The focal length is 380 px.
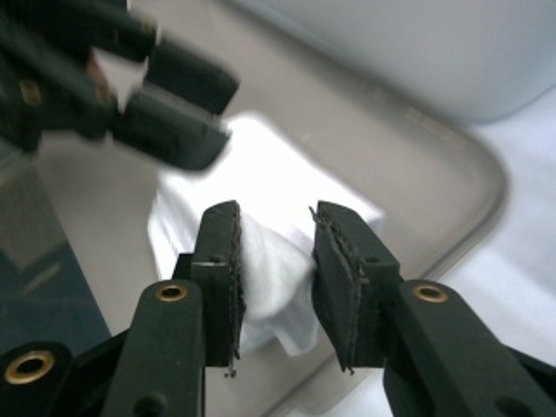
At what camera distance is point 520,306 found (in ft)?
0.485

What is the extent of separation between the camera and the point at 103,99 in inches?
4.62

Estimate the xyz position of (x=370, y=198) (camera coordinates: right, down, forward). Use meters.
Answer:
(0.042, -0.004, 0.178)

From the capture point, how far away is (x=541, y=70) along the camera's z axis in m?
0.171

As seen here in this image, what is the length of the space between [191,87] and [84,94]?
62 millimetres

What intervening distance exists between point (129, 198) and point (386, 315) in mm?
159

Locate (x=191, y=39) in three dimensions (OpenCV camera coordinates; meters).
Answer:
(-0.062, -0.122, 0.266)

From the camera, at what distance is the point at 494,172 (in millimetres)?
177

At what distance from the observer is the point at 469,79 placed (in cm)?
17.3

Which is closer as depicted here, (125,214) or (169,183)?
(169,183)

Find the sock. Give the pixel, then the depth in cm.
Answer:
(271, 261), 9.2 cm

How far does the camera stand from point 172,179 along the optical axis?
0.138 m

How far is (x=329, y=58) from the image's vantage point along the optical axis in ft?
0.771

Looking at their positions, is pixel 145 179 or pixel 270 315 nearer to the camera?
pixel 270 315

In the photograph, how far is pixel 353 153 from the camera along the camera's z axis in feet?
0.634

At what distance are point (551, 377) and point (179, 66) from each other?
0.521 ft

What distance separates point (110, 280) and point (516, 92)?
204 mm

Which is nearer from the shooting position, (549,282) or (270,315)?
(270,315)
